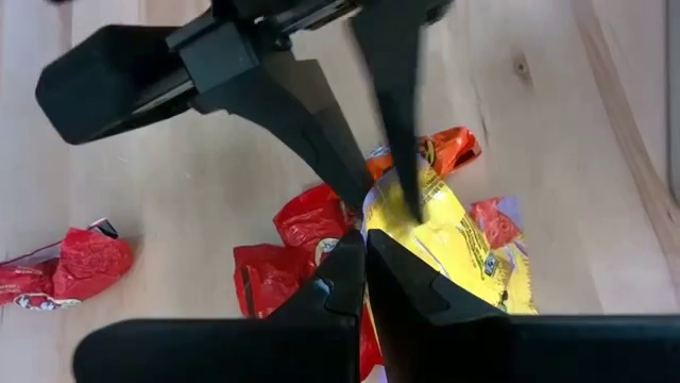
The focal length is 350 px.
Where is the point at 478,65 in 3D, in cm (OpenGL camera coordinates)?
(7.7, 6.8, -18.9)

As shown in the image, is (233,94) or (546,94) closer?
(233,94)

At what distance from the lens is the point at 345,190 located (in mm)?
126

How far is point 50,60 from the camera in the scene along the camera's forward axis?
0.211 m

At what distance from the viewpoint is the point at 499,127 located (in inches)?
7.11

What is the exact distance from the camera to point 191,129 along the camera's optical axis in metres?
0.194

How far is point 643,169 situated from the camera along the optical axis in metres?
0.170

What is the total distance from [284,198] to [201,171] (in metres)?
0.049

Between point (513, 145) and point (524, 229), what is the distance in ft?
0.142

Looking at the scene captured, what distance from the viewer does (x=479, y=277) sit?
0.462 feet

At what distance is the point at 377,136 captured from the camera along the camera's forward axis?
0.605 ft

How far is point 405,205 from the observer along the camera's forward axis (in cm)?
12.8

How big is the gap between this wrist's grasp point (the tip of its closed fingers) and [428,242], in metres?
0.033

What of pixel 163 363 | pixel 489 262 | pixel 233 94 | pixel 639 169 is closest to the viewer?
pixel 163 363

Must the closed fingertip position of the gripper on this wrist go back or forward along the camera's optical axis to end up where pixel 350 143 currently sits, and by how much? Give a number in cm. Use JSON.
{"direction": "forward", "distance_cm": 2.4}

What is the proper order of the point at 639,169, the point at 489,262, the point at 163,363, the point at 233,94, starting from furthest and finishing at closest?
the point at 639,169
the point at 489,262
the point at 233,94
the point at 163,363

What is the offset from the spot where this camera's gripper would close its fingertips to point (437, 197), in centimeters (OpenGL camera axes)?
(2.9, 1.6, -2.7)

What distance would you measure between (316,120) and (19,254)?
0.618 ft

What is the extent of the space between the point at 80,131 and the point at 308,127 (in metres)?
0.076

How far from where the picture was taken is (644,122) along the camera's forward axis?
0.575 feet

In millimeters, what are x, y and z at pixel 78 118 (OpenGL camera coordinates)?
(-84, 23, -111)

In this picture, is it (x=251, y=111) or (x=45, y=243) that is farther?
(x=45, y=243)

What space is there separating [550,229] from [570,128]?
2.14 inches

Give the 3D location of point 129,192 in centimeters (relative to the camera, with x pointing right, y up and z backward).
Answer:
(-11.4, -0.1, -18.8)

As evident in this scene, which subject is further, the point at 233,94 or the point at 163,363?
the point at 233,94

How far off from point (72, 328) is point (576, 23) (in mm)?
313

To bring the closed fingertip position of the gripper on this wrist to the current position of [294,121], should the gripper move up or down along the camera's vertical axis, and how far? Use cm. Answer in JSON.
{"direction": "up", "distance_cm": 4.1}
